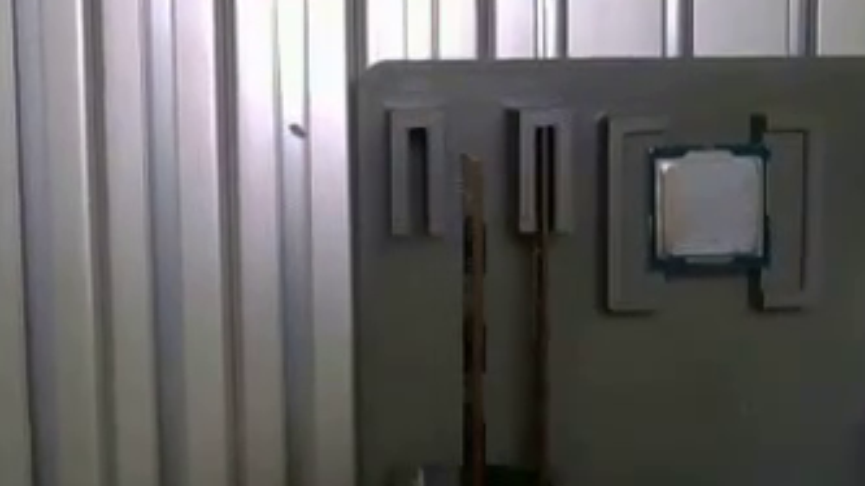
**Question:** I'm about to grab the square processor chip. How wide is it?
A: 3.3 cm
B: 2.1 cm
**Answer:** A

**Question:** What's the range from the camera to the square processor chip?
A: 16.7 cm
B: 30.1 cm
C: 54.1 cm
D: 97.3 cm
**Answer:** B

